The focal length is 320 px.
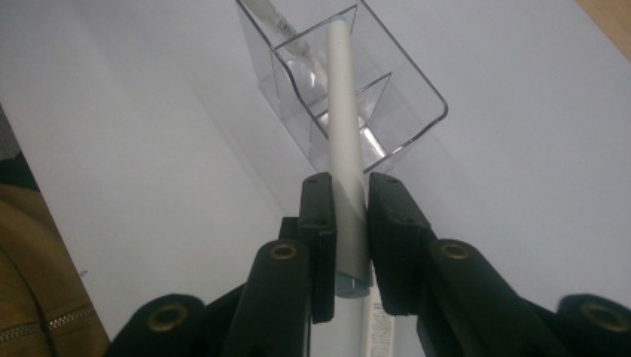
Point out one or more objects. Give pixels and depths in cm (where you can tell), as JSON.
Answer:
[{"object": "white pen", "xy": [346, 140], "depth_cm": 9.8}, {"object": "clear plastic organiser box", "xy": [383, 110]}]

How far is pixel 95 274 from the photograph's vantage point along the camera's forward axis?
0.775ft

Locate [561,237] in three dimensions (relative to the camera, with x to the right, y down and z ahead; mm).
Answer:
(201, 48, 262)

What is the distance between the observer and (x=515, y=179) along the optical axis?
272mm

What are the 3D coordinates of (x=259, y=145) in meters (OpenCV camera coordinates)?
(-0.046, -0.027, 0.267)

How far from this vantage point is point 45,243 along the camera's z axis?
0.906ft

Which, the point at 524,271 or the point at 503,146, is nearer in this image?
the point at 524,271

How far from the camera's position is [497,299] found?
0.177 feet

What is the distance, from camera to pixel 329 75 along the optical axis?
0.456 feet

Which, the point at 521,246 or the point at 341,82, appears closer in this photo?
the point at 341,82

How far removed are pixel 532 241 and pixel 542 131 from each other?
99 millimetres

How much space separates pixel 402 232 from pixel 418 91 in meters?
0.132

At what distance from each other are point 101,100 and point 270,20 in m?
0.172

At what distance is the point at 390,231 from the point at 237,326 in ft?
0.129

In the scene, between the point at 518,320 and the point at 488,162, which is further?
the point at 488,162

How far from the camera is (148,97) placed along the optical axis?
27.2cm

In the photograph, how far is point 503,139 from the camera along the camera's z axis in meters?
0.280

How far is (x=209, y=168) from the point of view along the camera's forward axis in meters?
0.260
